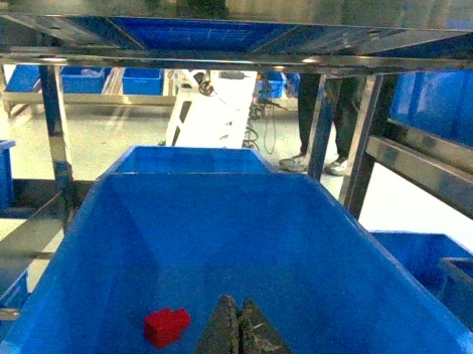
Let me know the length of the red block at (165, 327).
64 mm.
How wide does the hand have to open to take the red block at (165, 327)?
44 mm.
